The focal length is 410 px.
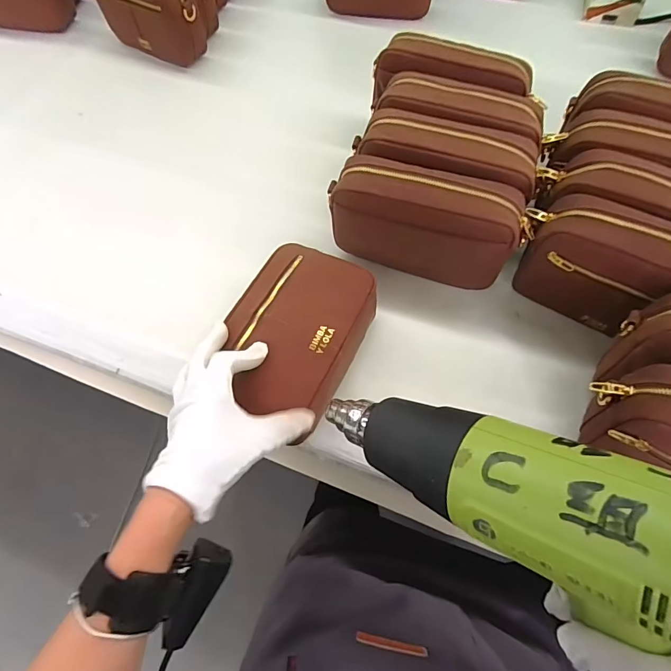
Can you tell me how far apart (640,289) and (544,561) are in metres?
0.286

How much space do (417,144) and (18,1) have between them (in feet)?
2.440

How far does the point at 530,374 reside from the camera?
440 millimetres

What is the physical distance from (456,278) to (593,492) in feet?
0.965

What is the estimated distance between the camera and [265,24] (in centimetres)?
70.8

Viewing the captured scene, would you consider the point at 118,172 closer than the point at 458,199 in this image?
No

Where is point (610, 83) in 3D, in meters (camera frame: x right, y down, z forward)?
(0.299, -0.273, 0.446)

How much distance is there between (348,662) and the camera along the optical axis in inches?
14.49

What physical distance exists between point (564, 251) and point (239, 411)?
1.073 feet

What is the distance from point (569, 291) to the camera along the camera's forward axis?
1.358ft

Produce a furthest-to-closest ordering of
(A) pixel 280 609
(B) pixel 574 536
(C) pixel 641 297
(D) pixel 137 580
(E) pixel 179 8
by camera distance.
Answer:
1. (E) pixel 179 8
2. (A) pixel 280 609
3. (C) pixel 641 297
4. (D) pixel 137 580
5. (B) pixel 574 536

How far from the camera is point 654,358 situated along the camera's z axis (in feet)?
1.126

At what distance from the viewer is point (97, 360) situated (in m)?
0.457

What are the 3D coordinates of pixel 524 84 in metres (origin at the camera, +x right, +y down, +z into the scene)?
(0.214, -0.284, 0.467)

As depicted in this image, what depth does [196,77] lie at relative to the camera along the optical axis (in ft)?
2.296

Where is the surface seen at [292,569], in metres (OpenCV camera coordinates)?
(-0.054, 0.297, 0.522)

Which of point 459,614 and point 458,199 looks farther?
point 459,614

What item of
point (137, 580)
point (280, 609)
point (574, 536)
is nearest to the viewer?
point (574, 536)

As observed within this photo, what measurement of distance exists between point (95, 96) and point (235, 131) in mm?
220

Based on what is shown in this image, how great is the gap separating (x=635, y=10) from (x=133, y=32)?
0.804m

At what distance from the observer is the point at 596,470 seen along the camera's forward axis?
0.195m

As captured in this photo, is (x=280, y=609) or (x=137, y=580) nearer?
(x=137, y=580)

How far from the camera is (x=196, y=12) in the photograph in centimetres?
62.6
